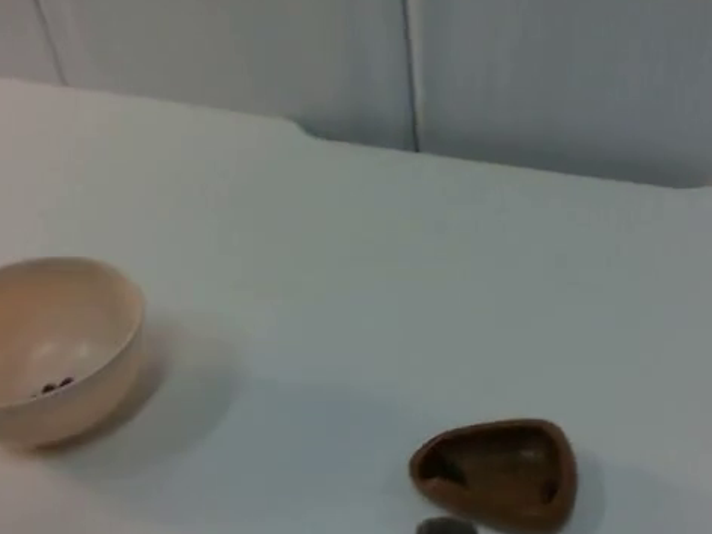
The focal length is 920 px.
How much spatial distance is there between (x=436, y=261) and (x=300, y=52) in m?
0.272

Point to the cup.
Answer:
(498, 474)

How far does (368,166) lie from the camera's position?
0.834 metres

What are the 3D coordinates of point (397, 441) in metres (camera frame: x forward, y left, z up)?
(0.562, -0.026, -0.108)

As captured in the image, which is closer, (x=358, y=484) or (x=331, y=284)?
(x=358, y=484)

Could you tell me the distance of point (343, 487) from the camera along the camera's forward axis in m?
0.535

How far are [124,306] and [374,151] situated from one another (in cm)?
32.2

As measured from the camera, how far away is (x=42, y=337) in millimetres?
648

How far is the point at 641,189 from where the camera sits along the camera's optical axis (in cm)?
76.3

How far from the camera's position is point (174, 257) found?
74.6 centimetres

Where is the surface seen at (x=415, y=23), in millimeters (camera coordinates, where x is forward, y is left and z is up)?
(797, -51, 206)

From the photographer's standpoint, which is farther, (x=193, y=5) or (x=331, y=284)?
(x=193, y=5)

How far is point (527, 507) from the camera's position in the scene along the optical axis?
0.505 m

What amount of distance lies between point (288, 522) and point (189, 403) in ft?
0.415

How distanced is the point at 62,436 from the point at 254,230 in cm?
26.7

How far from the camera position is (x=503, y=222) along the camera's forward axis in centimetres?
74.3

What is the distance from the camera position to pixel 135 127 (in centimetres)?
93.4

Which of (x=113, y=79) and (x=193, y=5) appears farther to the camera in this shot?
(x=113, y=79)

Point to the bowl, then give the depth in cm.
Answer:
(20, 335), 64.0 cm
